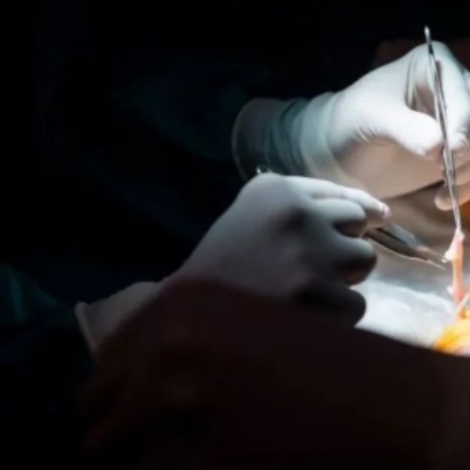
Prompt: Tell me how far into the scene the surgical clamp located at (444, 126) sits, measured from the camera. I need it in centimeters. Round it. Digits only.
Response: 95

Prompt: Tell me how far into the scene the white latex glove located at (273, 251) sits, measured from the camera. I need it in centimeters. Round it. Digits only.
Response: 86

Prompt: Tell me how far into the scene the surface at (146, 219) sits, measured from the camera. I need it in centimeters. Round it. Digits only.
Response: 99

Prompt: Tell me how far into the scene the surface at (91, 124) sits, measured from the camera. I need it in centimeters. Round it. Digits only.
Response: 103

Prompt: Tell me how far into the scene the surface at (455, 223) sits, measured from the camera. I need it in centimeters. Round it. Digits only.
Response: 102

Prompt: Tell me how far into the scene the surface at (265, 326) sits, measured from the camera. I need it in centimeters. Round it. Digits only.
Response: 74

